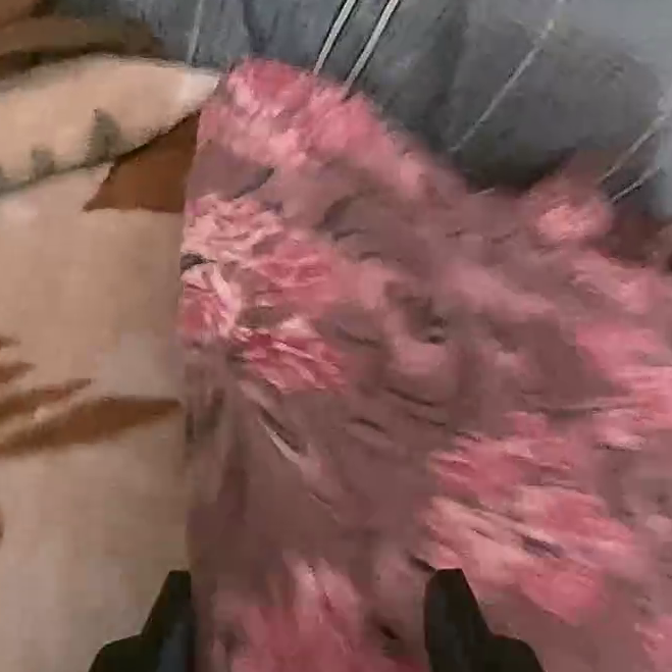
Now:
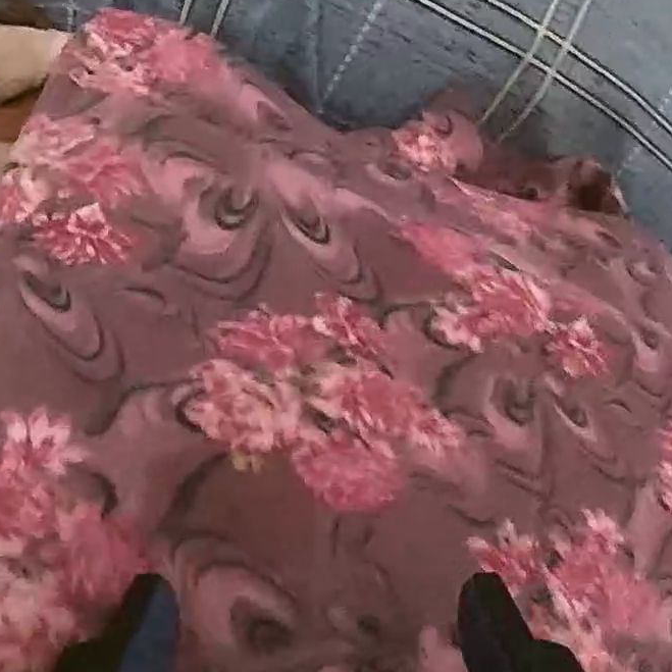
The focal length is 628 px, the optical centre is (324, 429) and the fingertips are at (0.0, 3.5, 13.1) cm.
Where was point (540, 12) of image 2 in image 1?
out of view
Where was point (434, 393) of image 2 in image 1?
[609, 500]
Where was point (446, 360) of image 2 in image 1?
[615, 463]
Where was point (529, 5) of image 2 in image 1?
[663, 72]
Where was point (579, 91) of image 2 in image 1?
out of view
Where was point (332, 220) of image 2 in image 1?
[517, 325]
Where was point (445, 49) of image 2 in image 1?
[580, 110]
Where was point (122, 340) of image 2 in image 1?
[355, 480]
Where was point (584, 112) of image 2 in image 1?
out of view
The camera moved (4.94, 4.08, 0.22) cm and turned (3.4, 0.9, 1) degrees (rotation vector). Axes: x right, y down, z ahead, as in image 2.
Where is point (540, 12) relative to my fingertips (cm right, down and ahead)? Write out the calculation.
In image 1: out of view, so can't triangulate
Estimated depth ≈ 21.8 cm
Right of the camera ≈ 9.5 cm
Down from the camera ≈ -18.2 cm
From the fingertips = (right, down, depth) - fingertips = (9.5, -18.2, 21.8) - (0.0, 3.5, 13.1) = (9.5, -21.7, 8.7) cm
Would the fingertips close on that exact spot? no
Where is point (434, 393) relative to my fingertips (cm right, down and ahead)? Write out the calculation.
In image 1: (609, 500)
Lens distortion: too large to triangulate
Estimated depth ≈ 16.9 cm
Right of the camera = (x - centre x) * depth / focal length = (434 - 324) * 16.9 / 628 = 3.0 cm
Down from the camera = (y - centre y) * depth / focal length = (393 - 429) * 16.9 / 628 = -1.0 cm
From the fingertips = (right, down, depth) - fingertips = (3.0, -1.0, 16.9) - (0.0, 3.5, 13.1) = (3.0, -4.5, 3.8) cm
Would the fingertips close on that exact spot? no
